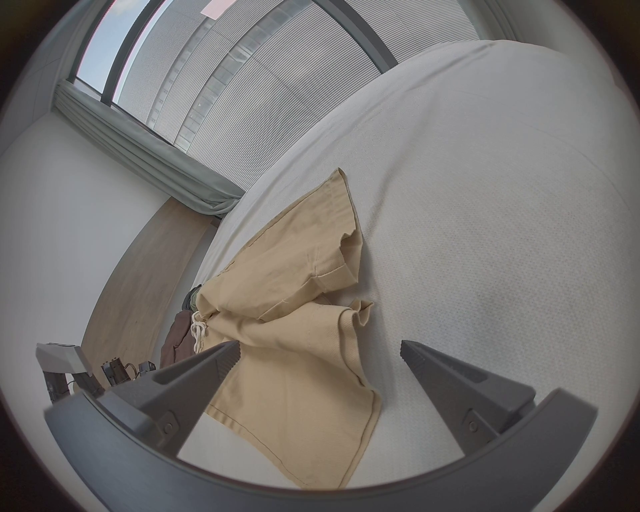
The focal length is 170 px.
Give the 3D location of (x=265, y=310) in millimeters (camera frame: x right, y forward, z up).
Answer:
(-43, 132, -43)

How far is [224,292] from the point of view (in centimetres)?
18.9

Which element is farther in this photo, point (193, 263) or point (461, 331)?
point (193, 263)

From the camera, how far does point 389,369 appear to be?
0.297ft

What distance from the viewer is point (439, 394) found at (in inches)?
2.03

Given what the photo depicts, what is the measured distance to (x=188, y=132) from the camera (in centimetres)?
86.3

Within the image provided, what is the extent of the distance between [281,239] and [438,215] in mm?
230

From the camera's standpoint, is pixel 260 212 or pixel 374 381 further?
pixel 260 212

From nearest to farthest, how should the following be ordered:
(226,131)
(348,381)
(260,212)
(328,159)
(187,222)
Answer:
(348,381) → (328,159) → (260,212) → (226,131) → (187,222)

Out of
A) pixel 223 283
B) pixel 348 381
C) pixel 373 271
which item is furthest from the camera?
pixel 223 283

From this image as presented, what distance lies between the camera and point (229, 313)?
0.219 m

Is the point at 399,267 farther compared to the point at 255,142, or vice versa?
the point at 255,142

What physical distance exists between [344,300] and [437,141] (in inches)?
7.87

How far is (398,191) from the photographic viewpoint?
6.14 inches

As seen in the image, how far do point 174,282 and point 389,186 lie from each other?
119.3 cm

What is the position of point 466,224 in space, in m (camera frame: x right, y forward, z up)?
(0.102, 0.096, 0.022)

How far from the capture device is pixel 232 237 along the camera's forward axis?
0.595 meters

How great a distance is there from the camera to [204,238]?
113.0 cm

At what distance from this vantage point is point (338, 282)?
10.7cm

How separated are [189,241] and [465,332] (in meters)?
1.385

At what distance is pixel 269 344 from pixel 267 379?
0.069m

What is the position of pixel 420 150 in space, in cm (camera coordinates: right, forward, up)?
(11.5, 16.0, 12.0)

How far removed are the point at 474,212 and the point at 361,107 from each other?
0.533 m
